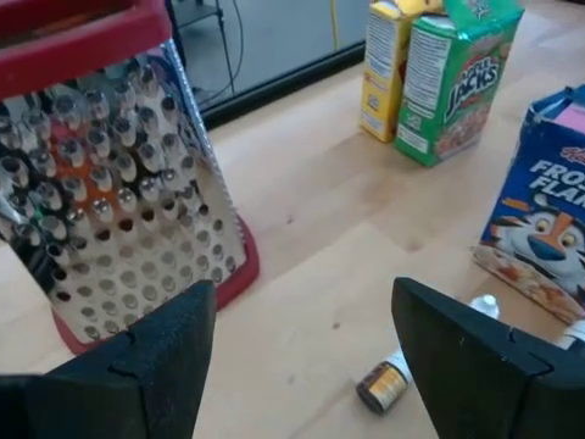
Operator: If the camera were pointing due south, would the grater be west or east of the small bottle at pixel column 580, row 340?
Robot: East
Operator: If the grater and the small bottle at pixel column 580, row 340 traded places, would the grater then be on the left or right of the small bottle at pixel column 580, row 340 in the photo?
Robot: Right
